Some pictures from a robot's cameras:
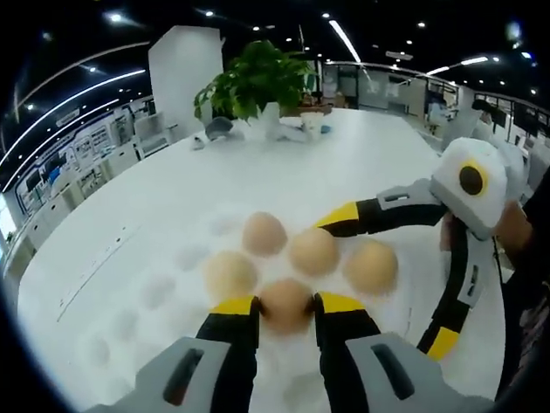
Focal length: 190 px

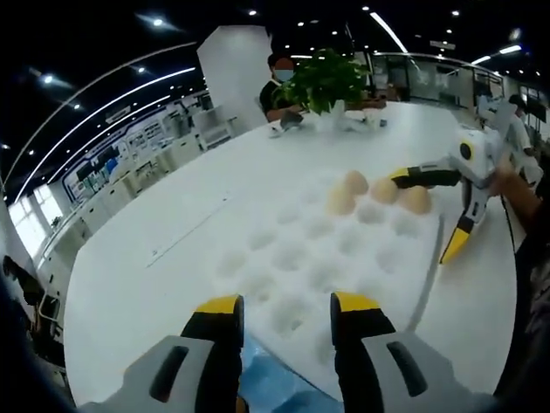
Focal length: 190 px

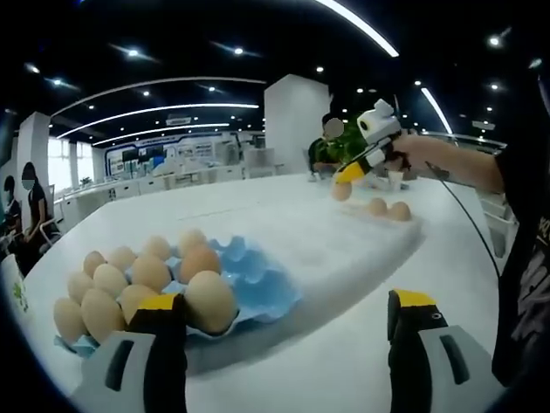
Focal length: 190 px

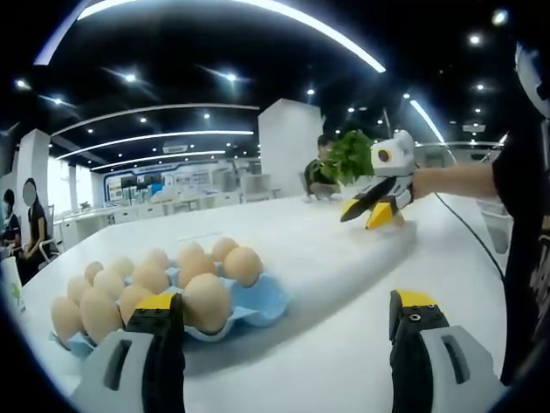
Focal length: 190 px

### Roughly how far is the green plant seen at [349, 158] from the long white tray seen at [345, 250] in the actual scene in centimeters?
~60.6 centimeters

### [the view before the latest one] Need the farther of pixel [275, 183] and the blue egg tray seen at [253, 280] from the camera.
pixel [275, 183]

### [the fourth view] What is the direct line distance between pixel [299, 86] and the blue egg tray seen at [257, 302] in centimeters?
~391.6 centimeters

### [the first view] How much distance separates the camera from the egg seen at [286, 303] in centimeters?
~10.5 centimeters

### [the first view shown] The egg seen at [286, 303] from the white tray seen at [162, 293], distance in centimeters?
~11.5 centimeters

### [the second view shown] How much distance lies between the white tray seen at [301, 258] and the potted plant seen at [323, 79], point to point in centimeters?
~58.2 centimeters

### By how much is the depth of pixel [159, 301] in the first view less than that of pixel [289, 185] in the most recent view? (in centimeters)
328.1 centimeters

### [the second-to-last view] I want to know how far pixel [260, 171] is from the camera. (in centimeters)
~300.9 centimeters

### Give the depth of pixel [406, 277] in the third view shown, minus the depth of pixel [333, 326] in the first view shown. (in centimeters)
10.4 centimeters

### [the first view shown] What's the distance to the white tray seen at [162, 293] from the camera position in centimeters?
~13.2 centimeters

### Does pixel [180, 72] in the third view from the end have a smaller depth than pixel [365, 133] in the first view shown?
no

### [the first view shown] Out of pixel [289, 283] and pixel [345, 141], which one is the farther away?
pixel [345, 141]

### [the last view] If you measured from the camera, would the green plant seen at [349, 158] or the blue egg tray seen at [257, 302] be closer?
the blue egg tray

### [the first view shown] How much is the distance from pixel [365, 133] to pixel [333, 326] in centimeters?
~70.5 centimeters

